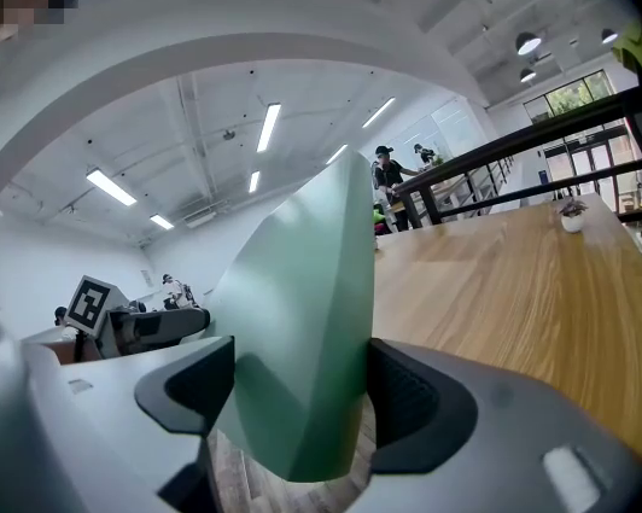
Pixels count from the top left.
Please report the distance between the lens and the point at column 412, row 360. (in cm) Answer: Roughly 7.7 cm.
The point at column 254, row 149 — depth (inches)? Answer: Maybe 161.5 in.
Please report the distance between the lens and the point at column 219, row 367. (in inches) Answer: 3.5 in, roughly.
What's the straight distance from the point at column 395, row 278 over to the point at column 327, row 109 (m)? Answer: Looks like 5.122 m.
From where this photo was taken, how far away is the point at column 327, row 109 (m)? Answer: The depth is 3.931 m.
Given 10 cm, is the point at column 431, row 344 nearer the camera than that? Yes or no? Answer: no
